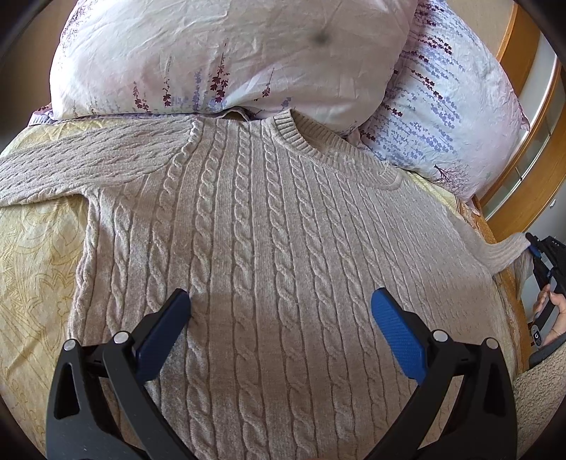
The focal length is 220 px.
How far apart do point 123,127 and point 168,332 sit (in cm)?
23.4

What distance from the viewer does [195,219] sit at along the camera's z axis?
144 mm

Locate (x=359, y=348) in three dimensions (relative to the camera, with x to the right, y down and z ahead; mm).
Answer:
(51, 77, 120)

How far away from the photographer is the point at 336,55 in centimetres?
19.0

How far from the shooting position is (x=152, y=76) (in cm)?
16.3

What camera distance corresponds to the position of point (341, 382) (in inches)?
4.06

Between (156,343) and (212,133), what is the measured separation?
0.711 ft

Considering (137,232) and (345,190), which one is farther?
(345,190)

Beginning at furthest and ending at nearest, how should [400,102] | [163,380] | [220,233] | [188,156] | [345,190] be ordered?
1. [400,102]
2. [345,190]
3. [188,156]
4. [220,233]
5. [163,380]

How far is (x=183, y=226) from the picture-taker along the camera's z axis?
0.134 m

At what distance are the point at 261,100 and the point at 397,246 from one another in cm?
22.8

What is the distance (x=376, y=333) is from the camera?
0.430 ft

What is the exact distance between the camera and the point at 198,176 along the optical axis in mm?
173

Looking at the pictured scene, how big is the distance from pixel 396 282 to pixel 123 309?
0.670 ft

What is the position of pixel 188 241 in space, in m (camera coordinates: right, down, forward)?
(-0.059, 0.006, 0.128)

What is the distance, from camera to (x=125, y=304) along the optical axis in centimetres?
9.2

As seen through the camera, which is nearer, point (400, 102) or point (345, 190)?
point (345, 190)

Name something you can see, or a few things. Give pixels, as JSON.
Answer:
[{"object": "yellow spread", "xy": [32, 262]}]
